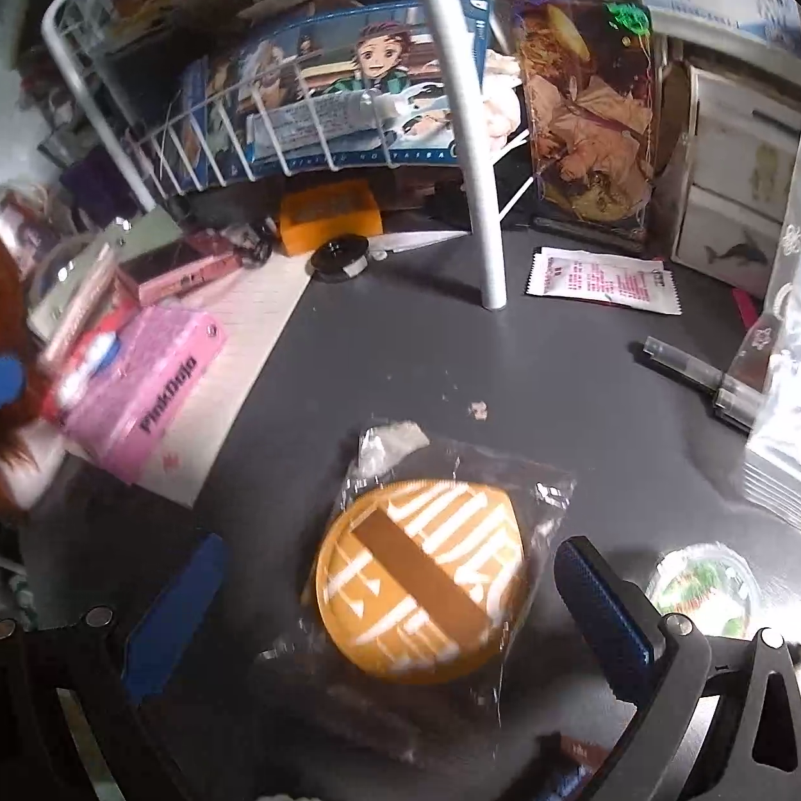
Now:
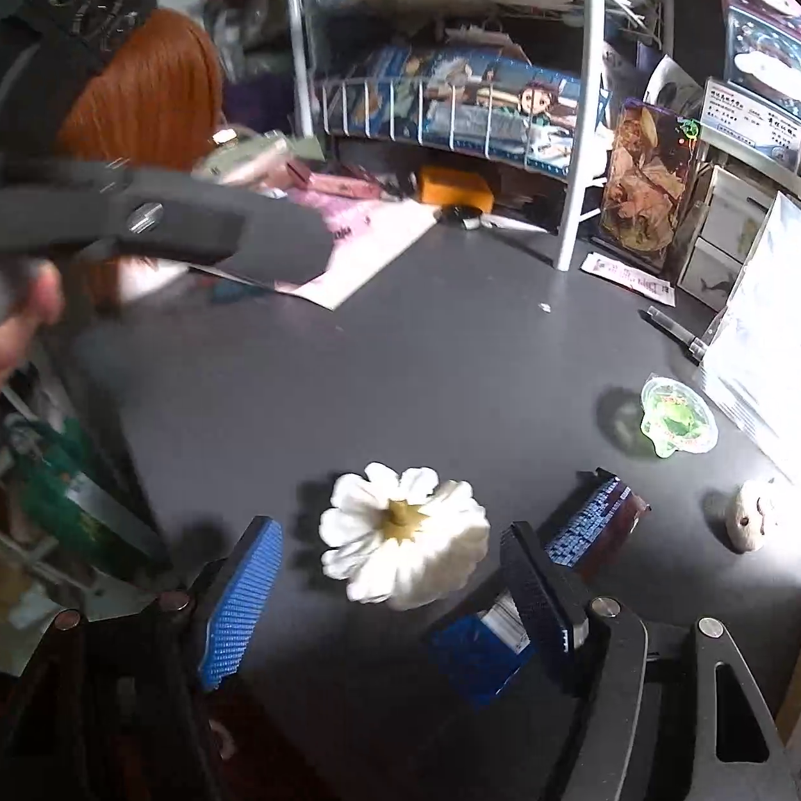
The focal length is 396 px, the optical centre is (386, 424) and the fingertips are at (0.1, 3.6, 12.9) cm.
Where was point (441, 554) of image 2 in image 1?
out of view
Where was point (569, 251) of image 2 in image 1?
[500, 273]
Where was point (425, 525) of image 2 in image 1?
out of view
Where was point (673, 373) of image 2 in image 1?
[696, 471]
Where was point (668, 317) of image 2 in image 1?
[676, 348]
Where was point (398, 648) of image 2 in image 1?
out of view
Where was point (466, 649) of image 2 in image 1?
out of view
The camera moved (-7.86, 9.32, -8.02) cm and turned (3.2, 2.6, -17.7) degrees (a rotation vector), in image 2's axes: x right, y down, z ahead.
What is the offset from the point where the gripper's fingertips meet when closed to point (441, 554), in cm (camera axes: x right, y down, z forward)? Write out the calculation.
In image 1: out of view, so can't triangulate
Depth: about 12.5 cm
Right of the camera: about 1.8 cm
Down from the camera: about 4.3 cm
Offset = (right, down, depth) - fingertips = (1.8, 4.3, 12.5) - (0.1, 3.6, 12.9) = (1.7, 0.7, -0.4) cm
Between the fingers? yes
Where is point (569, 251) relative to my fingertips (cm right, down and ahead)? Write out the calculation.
In image 1: (500, 273)
Lens distortion: too large to triangulate
Depth: about 26.3 cm
Right of the camera: about 14.3 cm
Down from the camera: about -13.5 cm
Offset = (right, down, depth) - fingertips = (14.3, -13.5, 26.3) - (0.1, 3.6, 12.9) = (14.2, -17.1, 13.4) cm
Between the fingers? no
